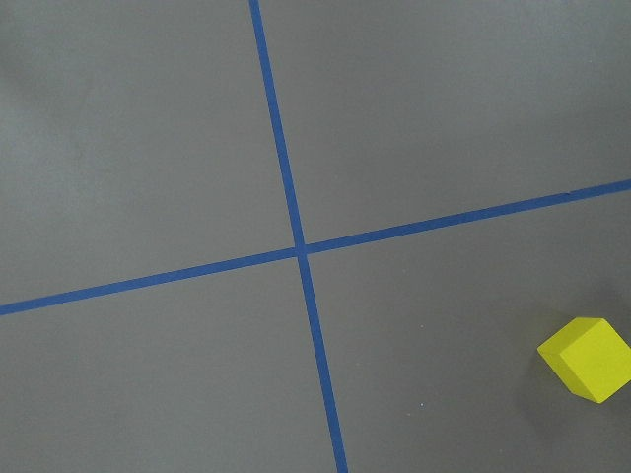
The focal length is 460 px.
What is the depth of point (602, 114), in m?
0.454
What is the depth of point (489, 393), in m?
0.428
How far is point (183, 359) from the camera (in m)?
0.449
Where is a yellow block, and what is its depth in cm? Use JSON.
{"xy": [584, 358], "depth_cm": 37.7}
